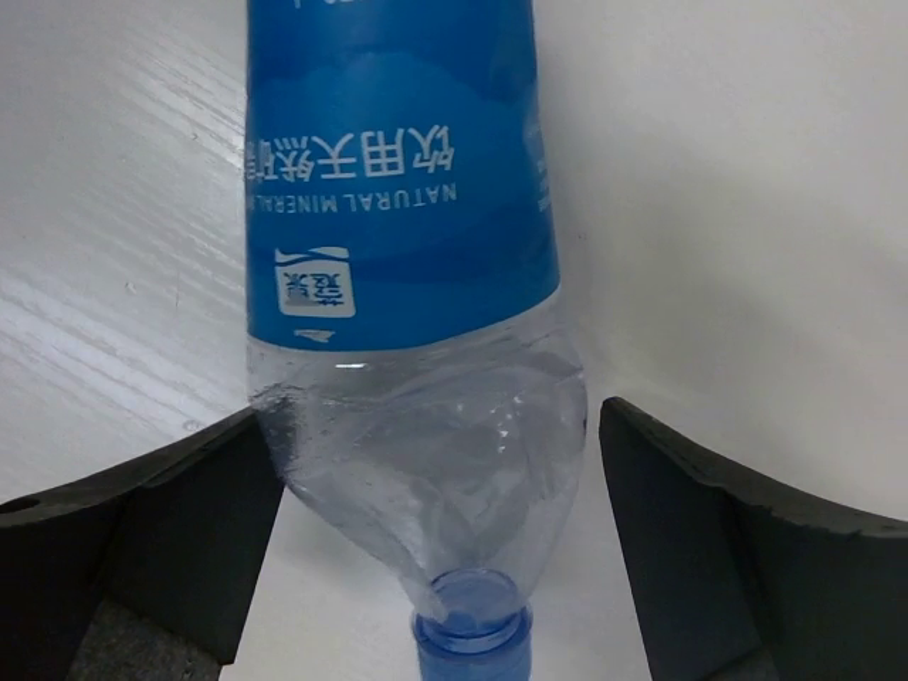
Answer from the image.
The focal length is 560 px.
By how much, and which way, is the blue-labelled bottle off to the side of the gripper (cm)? left 0.4
